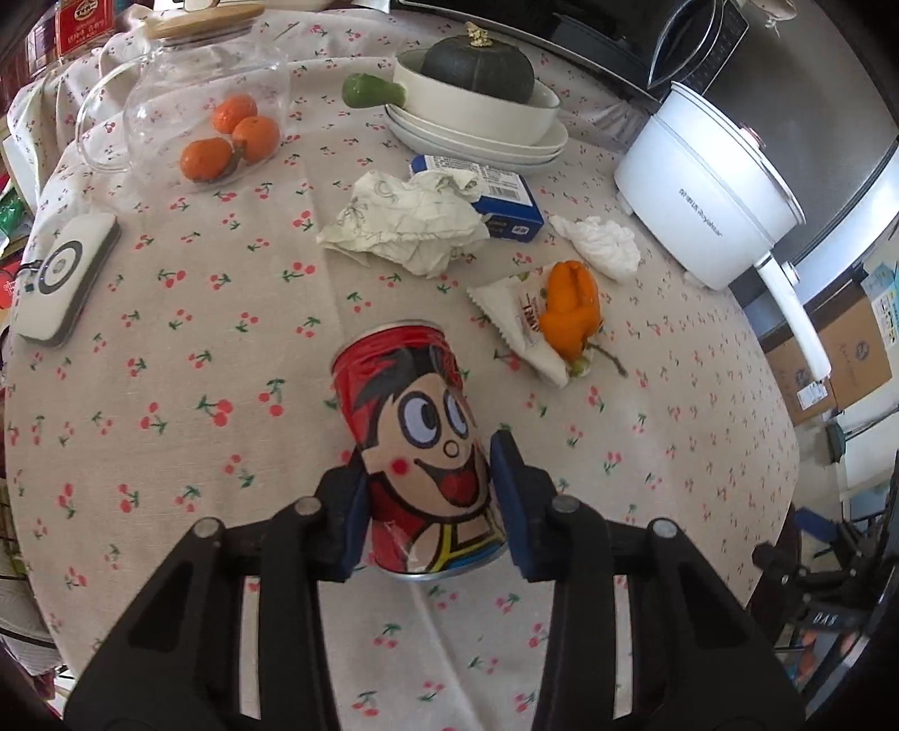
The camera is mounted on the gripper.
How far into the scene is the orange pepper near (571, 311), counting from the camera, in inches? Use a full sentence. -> In camera coordinates, the orange pepper near (571, 311) has a depth of 7.2 in.
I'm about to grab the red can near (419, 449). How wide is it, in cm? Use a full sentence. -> The true width of the red can near (419, 449) is 3.7 cm.
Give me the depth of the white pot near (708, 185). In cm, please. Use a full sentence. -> The distance from the camera to the white pot near (708, 185) is 23.4 cm.
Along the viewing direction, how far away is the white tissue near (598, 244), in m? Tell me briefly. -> The white tissue near (598, 244) sits 0.232 m from the camera.
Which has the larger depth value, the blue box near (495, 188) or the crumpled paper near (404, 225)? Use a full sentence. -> In this photo, of the blue box near (495, 188) and the crumpled paper near (404, 225), the more distant one is the blue box.
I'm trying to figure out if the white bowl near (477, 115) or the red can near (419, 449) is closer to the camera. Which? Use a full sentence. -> Looking at the white bowl near (477, 115) and the red can near (419, 449), the camera sits closer to the red can.
